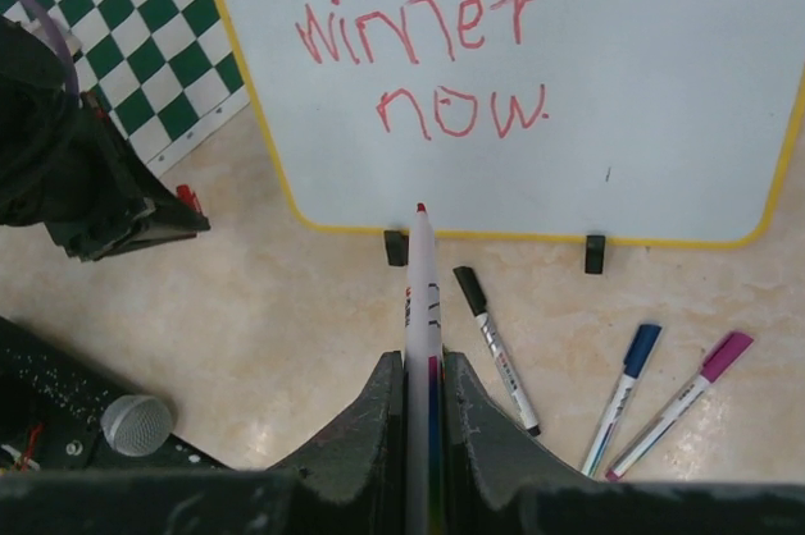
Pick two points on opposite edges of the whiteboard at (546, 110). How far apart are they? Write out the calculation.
True size ≈ 34.5 cm
Endpoints: (258, 110), (801, 110)
Apparent size = 801 − 258 = 543 px
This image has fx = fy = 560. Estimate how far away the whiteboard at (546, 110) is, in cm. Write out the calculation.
Depth = focal length × true size / apparent size = 560 × 34.5 / 543 = 35.6 cm
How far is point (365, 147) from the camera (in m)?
0.39
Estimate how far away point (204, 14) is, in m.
0.53
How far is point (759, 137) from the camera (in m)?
0.32
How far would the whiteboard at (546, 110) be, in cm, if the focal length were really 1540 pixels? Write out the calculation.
Depth = focal length × true size / apparent size = 1540 × 34.5 / 543 = 97.8 cm
